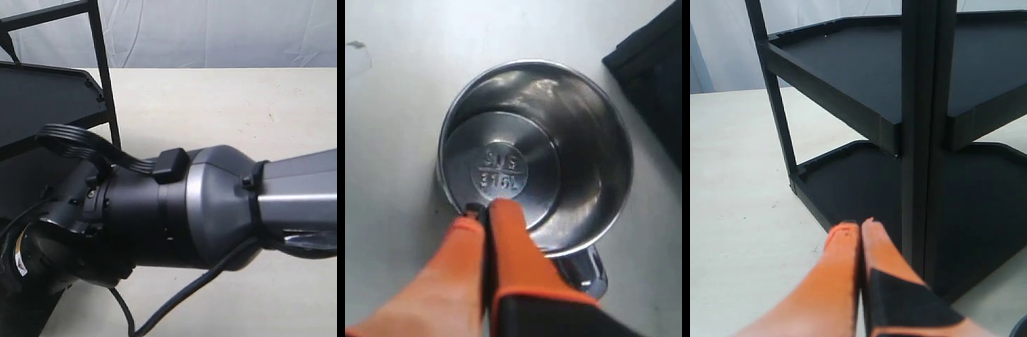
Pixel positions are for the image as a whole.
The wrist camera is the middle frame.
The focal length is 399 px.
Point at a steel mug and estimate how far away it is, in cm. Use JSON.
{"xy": [537, 155], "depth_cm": 24.6}
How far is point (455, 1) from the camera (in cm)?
26.3
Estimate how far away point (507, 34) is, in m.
0.263
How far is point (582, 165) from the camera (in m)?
0.215
